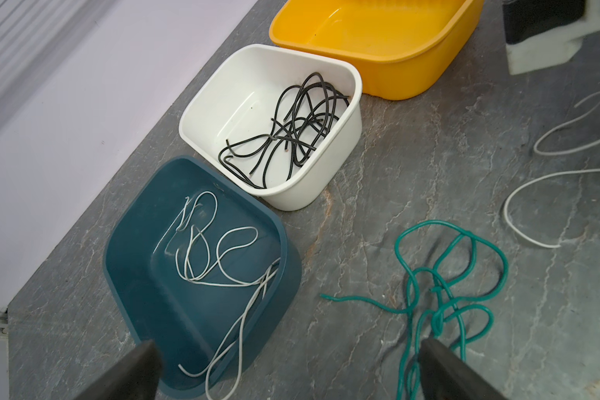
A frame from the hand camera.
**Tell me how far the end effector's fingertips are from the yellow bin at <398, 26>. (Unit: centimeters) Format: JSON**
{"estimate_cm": 40.6}

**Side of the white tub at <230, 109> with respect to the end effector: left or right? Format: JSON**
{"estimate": "left"}

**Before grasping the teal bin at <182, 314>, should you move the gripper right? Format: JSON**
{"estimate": false}

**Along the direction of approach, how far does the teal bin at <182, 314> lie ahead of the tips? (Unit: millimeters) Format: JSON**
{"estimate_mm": 165}

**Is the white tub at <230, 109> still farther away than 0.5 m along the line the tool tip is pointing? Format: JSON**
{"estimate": false}

